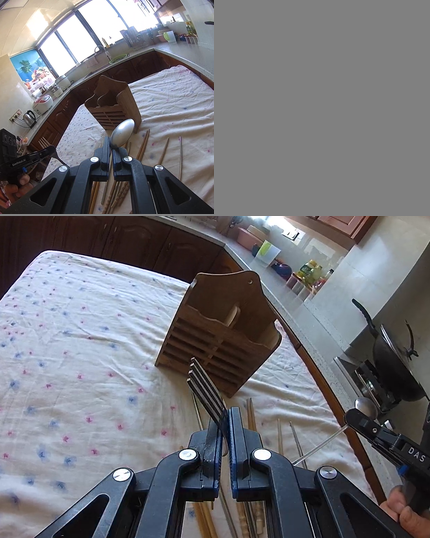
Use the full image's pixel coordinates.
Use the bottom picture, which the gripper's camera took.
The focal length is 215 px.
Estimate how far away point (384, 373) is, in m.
0.592
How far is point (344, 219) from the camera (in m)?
0.799
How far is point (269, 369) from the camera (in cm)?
49.0
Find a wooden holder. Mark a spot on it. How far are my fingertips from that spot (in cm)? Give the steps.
Where the fingertips would meet: at (222, 415), depth ≈ 13.1 cm
Wooden holder: at (223, 336), depth ≈ 28.5 cm
Ahead = object depth − fingertip depth = 28.5 − 13.1 = 15.4 cm
Right of the fingertips ≈ 0.1 cm
Down from the fingertips ≈ -6.5 cm
Distance = √(ahead² + right² + down²) = √(15.4² + 0.1² + (-6.5)²) = 16.7 cm
